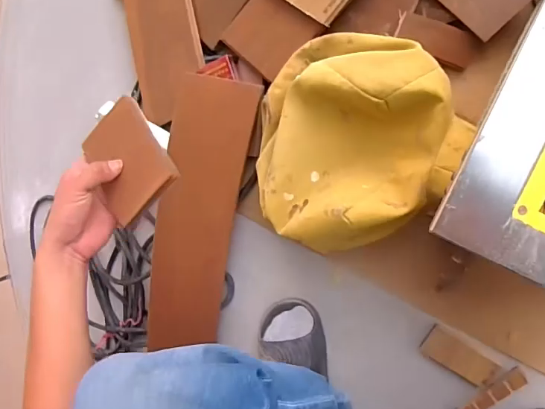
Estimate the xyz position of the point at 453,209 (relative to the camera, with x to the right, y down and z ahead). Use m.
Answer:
(0.151, 0.003, 0.369)

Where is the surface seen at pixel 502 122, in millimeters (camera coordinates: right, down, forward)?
(186, -74, 348)

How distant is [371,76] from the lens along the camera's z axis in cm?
48.5

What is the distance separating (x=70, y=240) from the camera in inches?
17.89

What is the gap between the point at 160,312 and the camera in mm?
734

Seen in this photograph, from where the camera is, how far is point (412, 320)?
669 millimetres

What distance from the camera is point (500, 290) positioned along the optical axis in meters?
0.613

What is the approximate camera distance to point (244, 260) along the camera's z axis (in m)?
0.763

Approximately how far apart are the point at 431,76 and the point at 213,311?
1.590 ft

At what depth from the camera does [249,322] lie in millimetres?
773

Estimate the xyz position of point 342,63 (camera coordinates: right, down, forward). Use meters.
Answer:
(0.073, -0.166, 0.524)

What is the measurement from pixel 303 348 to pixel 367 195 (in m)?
0.293

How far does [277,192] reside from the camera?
0.612 m

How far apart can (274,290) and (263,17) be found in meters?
0.428

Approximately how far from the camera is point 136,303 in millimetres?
820

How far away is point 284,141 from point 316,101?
67 millimetres

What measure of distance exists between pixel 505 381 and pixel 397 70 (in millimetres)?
504
